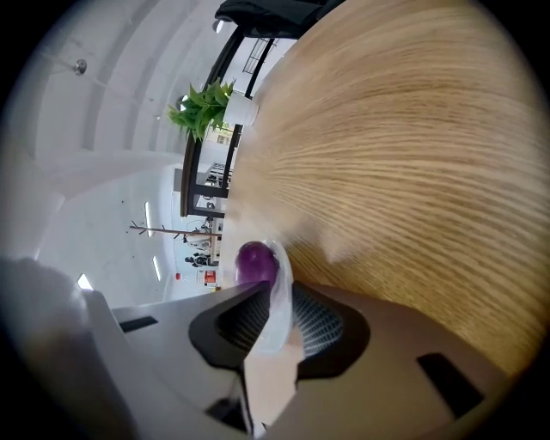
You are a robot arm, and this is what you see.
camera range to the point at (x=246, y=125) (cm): 36.6
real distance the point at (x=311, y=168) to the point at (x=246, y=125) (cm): 38.4
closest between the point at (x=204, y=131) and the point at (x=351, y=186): point at (x=351, y=186)
